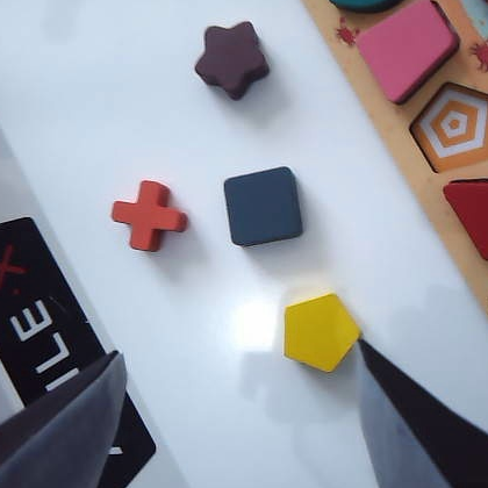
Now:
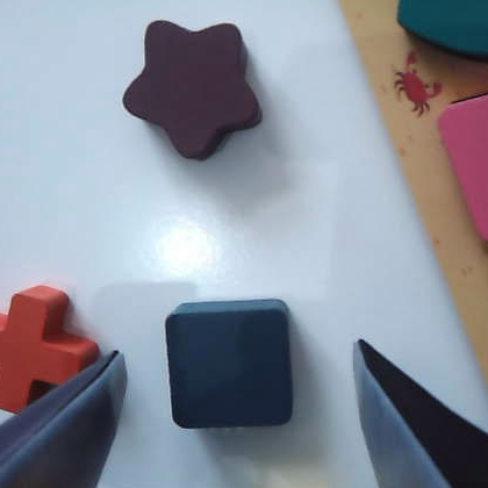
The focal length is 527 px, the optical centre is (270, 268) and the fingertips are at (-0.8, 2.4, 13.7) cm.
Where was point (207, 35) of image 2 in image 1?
[236, 29]
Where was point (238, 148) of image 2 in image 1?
[259, 91]
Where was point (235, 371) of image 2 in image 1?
[265, 206]
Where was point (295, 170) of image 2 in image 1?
[291, 97]
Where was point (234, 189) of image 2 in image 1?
[258, 115]
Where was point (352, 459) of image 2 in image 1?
[343, 263]
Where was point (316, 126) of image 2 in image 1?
[299, 69]
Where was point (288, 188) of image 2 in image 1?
[288, 108]
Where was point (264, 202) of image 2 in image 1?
[276, 118]
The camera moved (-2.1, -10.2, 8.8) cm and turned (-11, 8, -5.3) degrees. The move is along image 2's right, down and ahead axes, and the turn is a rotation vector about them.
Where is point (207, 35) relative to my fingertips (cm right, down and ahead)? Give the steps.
In image 1: (236, 29)
Lens distortion: small
With the camera's turn undone = (236, 29) rotated by (11, -8, 5.3) degrees = (183, -118)
Parallax in y = -118 - 35 = -153 px
Pixels from centre = -118 - 268 = -386 px
Depth = (focal length * move down - pixels from centre * move ahead) / parallax = (527 * (-10.2) - (-386) * 8.8) / (-153) = (-5375.4 - (-3396.8)) / (-153) = -1978.6 / (-153) = 12.9 cm
Right of the camera = (x - centre x) * depth / focal length = (207 - 270) * 12.9 / 527 = -1.5 cm
Down from the camera = (y - centre y) * depth / focal length = (35 - 268) * 12.9 / 527 = -5.7 cm
From the fingertips = (right, down, depth) - fingertips = (-1.5, -5.7, 12.9) - (-0.8, 2.4, 13.7) = (-0.7, -8.1, -0.8) cm
Between the fingers? no
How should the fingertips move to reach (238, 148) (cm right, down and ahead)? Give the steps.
In image 1: (259, 91)
Lens distortion: small
With the camera's turn undone = (259, 91) rotated by (11, -8, 5.3) degrees = (203, -38)
Parallax in y = -38 - 148 = -186 px
Pixels from centre = -38 - 268 = -306 px
Depth = (focal length * move down - pixels from centre * move ahead) / parallax = (527 * (-10.2) - (-306) * 8.8) / (-186) = (-5375.4 - (-2692.8)) / (-186) = -2682.6 / (-186) = 14.4 cm
Right of the camera = (x - centre x) * depth / focal length = (238 - 270) * 14.4 / 527 = -0.9 cm
Down from the camera = (y - centre y) * depth / focal length = (148 - 268) * 14.4 / 527 = -3.3 cm
From the fingertips = (right, down, depth) - fingertips = (-0.9, -3.3, 14.4) - (-0.8, 2.4, 13.7) = (-0.1, -5.7, 0.7) cm
Between the fingers? no
